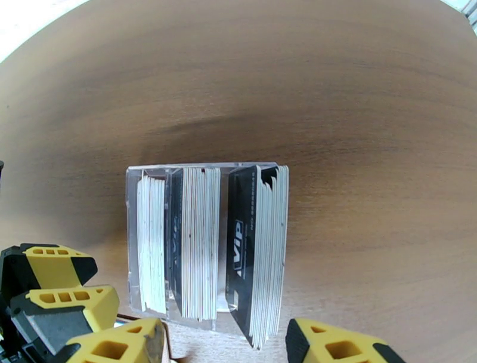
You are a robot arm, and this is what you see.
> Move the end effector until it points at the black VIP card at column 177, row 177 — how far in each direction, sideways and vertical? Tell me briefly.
You'd go 3.6 cm left and 2.8 cm up.
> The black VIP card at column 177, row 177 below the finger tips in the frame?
No.
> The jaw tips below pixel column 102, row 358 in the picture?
No.
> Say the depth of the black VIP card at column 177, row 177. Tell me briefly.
That's 14.7 cm.
